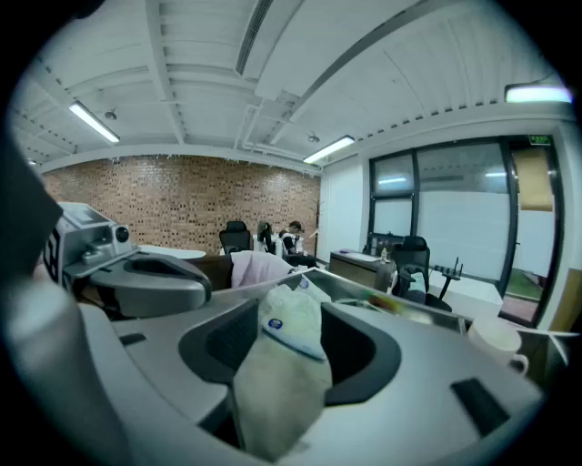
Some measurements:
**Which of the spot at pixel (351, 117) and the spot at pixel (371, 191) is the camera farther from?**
the spot at pixel (371, 191)

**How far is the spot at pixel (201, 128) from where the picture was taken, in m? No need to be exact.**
2.0 m

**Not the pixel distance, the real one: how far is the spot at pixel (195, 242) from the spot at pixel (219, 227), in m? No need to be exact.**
0.7 m

